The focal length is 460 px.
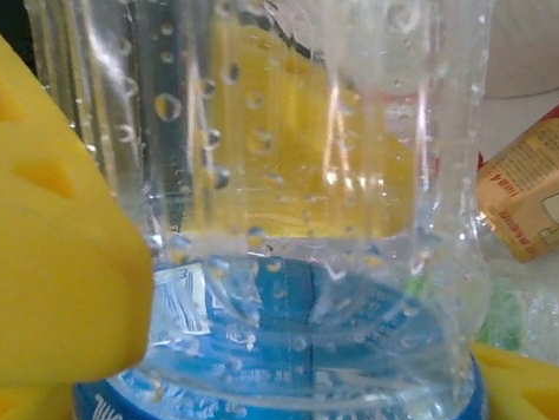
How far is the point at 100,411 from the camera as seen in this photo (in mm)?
63

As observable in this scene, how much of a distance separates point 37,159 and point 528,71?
370 mm

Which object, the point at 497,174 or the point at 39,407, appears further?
the point at 497,174

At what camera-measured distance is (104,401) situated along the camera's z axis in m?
0.063

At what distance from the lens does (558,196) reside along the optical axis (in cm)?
26.9

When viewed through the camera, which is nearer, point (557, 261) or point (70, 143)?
point (70, 143)

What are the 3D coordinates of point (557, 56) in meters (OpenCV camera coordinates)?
(0.192, -0.106, 0.322)

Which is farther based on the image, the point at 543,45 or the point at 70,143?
the point at 543,45

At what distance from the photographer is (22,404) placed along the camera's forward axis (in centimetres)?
6.7

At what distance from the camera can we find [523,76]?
345 millimetres

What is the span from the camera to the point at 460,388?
66 mm

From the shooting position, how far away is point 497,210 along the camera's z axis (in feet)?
0.924

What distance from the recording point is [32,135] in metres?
0.050

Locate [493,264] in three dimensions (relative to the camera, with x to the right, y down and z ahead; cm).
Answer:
(14.9, 3.8, 33.1)

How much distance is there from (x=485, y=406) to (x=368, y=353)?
0.018 meters

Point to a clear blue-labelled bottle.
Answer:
[288,201]

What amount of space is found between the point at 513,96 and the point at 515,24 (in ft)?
0.281

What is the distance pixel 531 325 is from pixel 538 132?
12.1cm
